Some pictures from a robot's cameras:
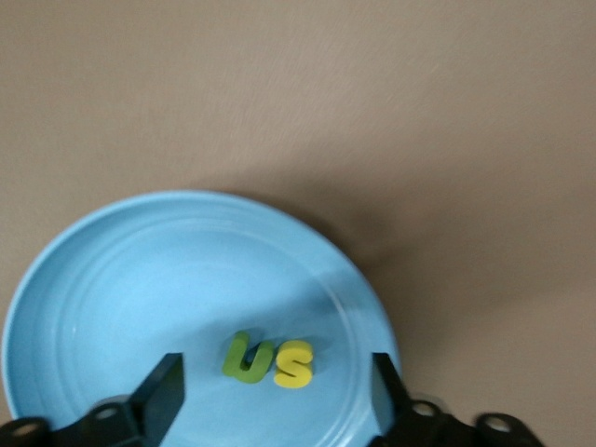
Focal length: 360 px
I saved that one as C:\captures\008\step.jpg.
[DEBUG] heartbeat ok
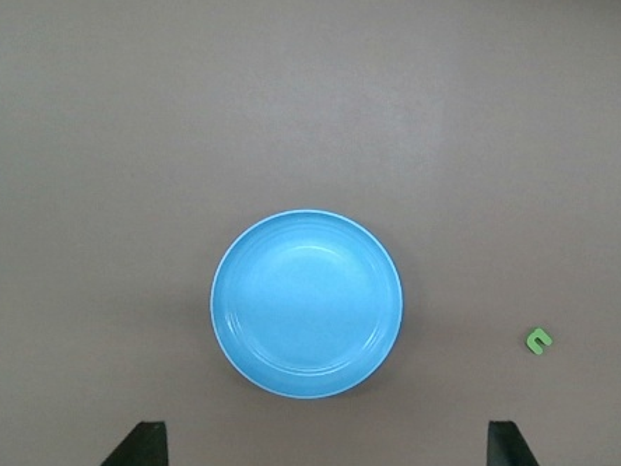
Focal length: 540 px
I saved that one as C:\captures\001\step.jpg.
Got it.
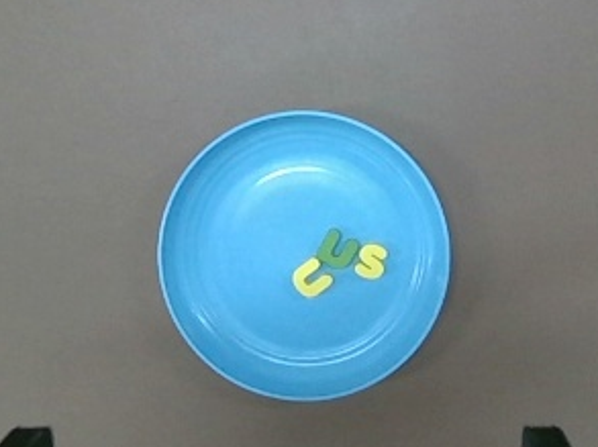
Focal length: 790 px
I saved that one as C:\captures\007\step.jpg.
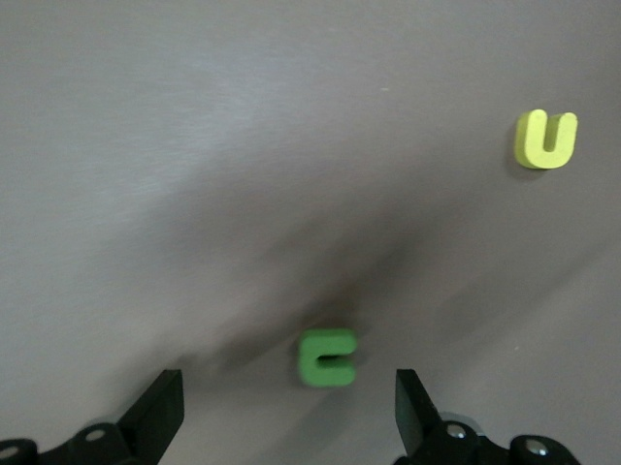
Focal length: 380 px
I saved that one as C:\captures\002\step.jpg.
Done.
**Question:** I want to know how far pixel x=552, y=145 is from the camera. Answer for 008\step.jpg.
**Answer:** 0.173 metres

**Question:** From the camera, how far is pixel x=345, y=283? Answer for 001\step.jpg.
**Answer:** 0.580 metres

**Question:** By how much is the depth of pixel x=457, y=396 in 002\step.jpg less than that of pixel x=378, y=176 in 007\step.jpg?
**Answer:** 0.365 metres

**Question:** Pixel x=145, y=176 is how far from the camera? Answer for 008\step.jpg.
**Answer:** 0.182 metres

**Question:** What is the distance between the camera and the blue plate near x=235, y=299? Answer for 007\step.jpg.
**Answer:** 0.566 metres

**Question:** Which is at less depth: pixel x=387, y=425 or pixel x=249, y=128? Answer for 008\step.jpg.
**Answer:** pixel x=387, y=425

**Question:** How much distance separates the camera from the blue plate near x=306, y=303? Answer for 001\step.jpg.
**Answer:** 0.584 metres

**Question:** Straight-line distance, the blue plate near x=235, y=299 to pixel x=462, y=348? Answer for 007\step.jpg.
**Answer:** 0.163 metres

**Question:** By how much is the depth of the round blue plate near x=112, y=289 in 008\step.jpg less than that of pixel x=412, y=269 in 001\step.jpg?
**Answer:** 0.391 metres

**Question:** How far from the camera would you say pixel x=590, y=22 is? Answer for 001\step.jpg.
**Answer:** 0.551 metres

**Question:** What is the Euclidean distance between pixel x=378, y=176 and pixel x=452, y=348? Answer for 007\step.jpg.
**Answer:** 0.133 metres

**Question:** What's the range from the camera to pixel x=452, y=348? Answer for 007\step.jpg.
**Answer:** 0.564 metres

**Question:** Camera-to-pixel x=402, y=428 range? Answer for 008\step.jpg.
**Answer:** 0.098 metres

